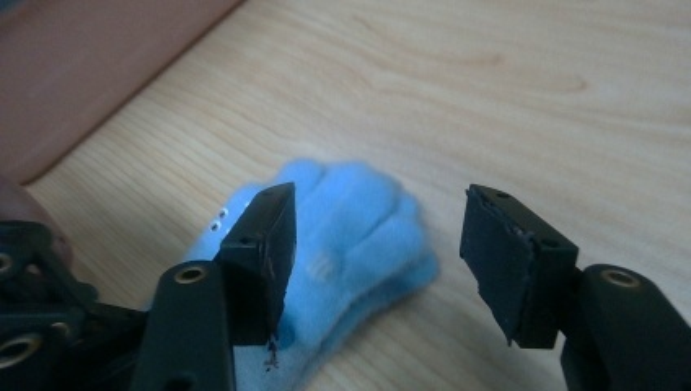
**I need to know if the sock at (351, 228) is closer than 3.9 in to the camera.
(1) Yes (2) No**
(2) No

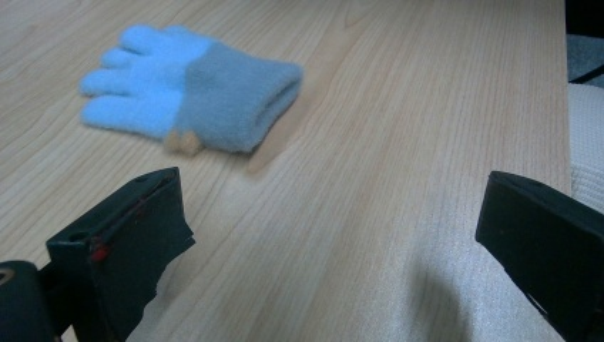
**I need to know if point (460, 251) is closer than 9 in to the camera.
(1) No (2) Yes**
(2) Yes

